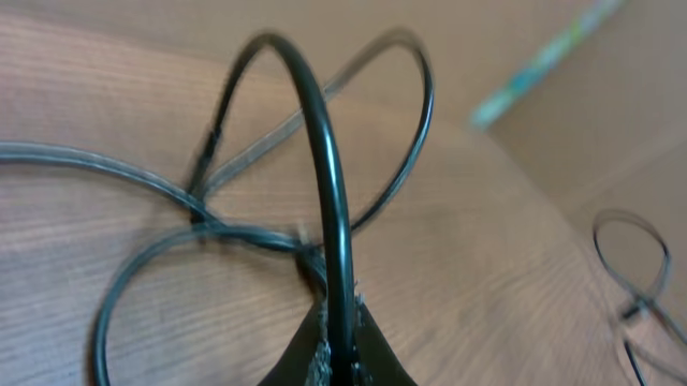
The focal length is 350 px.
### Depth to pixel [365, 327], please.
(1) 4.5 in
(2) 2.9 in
2

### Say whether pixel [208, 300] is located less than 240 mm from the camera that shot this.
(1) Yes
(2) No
1

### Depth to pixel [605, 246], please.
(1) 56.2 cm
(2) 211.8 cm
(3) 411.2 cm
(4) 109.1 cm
1

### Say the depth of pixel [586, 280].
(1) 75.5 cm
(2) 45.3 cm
2

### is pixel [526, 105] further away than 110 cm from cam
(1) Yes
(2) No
2

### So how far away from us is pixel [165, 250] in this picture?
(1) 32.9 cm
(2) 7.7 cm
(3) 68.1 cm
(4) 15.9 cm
4

